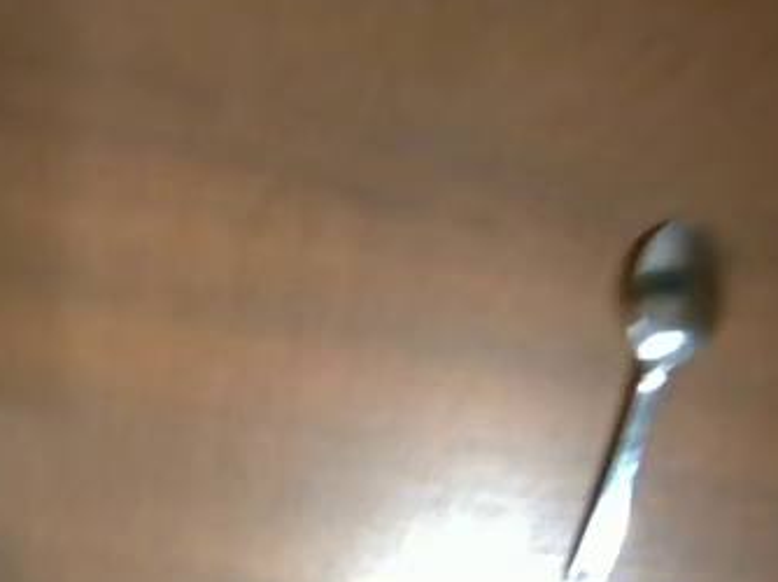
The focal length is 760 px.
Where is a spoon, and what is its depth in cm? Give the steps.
Position in the image: (672, 278)
Endpoints: (618, 553), (686, 222)
Apparent span = √((686 − 618)² + (553 − 222)²) = 338 px
Physical span ≈ 16.7 cm
Distance = focal length × physical span / apparent span = 760 × 16.7 / 338 = 37.6 cm
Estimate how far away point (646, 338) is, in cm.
34.8
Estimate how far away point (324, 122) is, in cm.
31.9
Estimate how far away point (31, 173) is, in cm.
32.1
